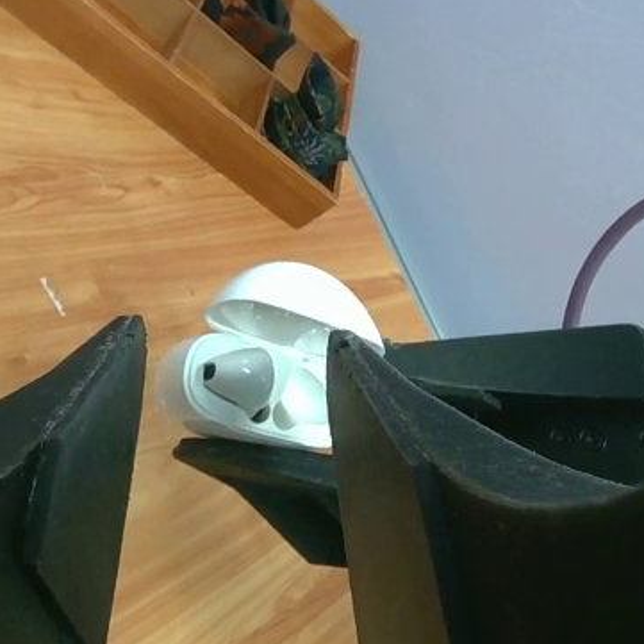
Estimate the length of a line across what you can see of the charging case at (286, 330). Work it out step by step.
Physical size ~ 4.5 cm
Endpoints: (227, 438), (321, 270)
Size in the image = sqrt((321 - 227)**2 + (438 - 270)**2) = 193 px
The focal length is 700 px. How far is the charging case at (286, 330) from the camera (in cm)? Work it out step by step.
Depth = focal length * physical size / size in the image = 700 * 4.5 / 193 = 16.3 cm
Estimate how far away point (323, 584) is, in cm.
44.7
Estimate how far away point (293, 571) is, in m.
0.436
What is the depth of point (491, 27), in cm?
69.3
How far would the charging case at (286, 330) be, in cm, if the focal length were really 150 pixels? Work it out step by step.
Depth = focal length * physical size / size in the image = 150 * 4.5 / 193 = 3.5 cm
